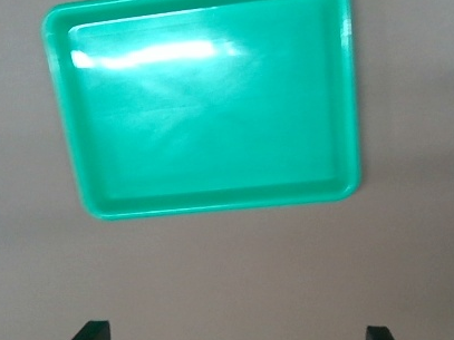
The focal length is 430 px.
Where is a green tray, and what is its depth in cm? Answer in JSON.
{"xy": [206, 96], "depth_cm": 50.7}
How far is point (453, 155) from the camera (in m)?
0.513
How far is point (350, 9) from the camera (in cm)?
45.4
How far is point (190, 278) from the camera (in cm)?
57.7
